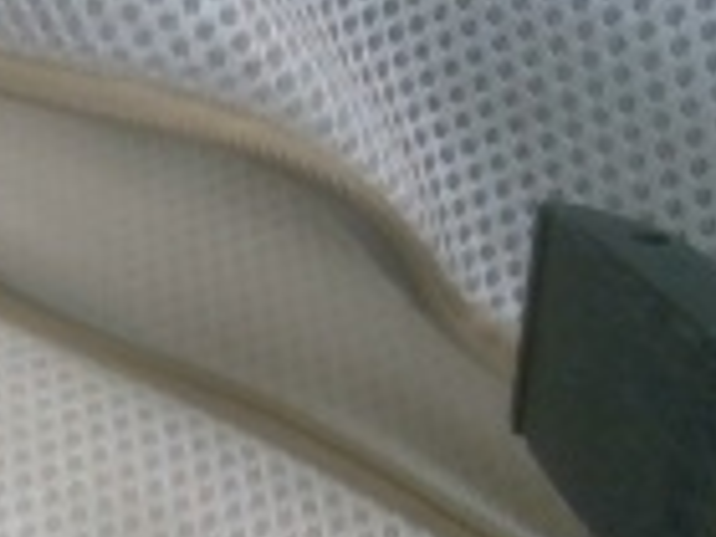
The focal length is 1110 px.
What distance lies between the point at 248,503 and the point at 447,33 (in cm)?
7.6

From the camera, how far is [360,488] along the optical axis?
176mm

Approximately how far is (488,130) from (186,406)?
64mm

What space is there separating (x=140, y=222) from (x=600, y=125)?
2.71 inches

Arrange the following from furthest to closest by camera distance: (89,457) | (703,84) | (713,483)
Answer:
(89,457) > (703,84) > (713,483)

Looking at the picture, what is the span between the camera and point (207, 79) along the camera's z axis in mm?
155

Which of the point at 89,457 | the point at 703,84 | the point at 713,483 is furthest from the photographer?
the point at 89,457

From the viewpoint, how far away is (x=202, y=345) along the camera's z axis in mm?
178

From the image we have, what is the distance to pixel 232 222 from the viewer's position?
0.168 metres

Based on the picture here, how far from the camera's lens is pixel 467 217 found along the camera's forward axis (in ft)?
0.530

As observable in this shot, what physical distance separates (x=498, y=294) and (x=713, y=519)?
3.13 inches

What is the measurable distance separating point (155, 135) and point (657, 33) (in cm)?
6.9

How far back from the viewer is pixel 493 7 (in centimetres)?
15.5

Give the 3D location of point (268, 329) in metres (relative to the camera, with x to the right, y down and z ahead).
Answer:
(-0.014, 0.009, 0.174)

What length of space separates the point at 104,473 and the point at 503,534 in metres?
0.060

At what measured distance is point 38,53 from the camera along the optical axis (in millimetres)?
159

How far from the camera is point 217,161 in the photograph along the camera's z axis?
0.164 m

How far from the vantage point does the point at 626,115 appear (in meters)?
0.144

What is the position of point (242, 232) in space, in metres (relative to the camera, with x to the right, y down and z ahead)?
(-0.018, -0.005, 0.168)

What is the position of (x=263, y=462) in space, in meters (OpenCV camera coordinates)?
(-0.015, 0.030, 0.176)

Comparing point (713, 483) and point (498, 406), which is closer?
point (713, 483)

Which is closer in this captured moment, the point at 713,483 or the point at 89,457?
the point at 713,483
